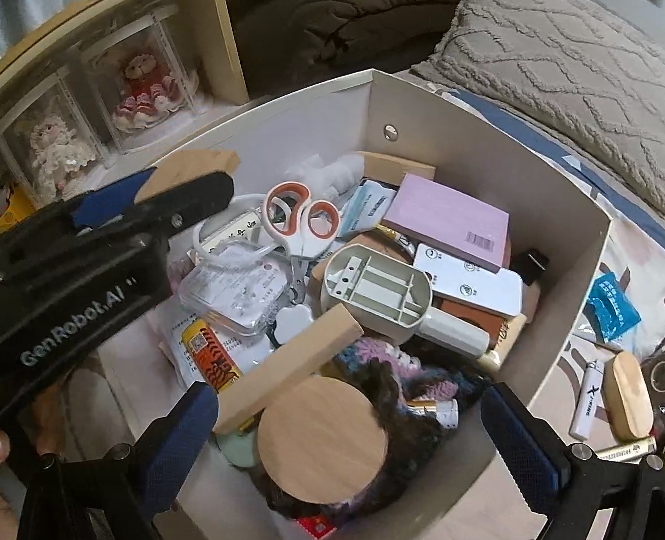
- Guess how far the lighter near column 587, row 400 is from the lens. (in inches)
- 7.2 in.
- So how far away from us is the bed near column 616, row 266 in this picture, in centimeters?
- 25.3 cm.
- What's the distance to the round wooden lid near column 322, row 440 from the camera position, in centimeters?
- 13.5 cm.
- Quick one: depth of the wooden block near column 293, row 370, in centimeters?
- 14.9 cm.
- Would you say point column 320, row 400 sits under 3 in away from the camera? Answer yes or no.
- No.
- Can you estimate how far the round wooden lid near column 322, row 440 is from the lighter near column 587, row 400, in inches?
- 9.0 in.
